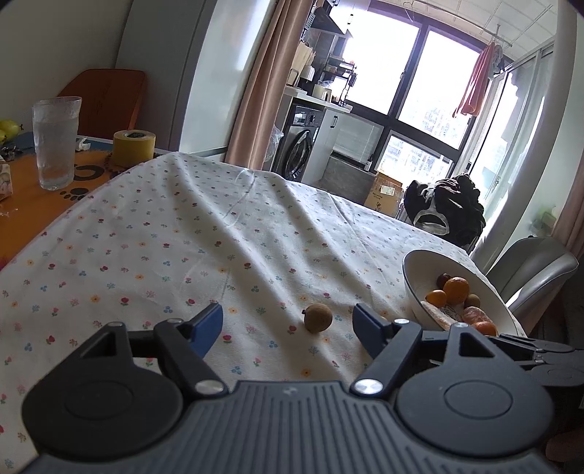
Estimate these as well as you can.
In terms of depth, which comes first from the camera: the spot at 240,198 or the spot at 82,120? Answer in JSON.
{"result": "spot at 240,198"}
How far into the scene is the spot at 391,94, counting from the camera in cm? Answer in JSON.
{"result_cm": 236.1}
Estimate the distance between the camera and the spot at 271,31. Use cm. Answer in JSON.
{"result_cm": 91.3}
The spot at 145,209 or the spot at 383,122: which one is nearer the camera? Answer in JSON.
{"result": "spot at 145,209"}
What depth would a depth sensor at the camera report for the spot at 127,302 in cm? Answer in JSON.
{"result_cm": 18.7}
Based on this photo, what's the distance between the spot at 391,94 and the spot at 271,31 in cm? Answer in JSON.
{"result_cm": 194.2}
